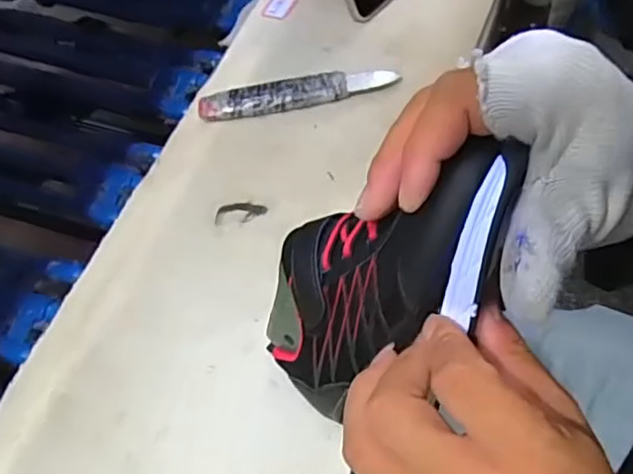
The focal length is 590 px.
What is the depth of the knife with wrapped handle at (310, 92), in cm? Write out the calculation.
Edge pixels: (196, 110), (399, 77)
Actual span: about 17.3 cm
Span in the image = sqrt((399 - 196)^2 + (110 - 77)^2) = 206 px
Depth = focal length * actual span / span in the image = 590 * 17.3 / 206 = 49.5 cm
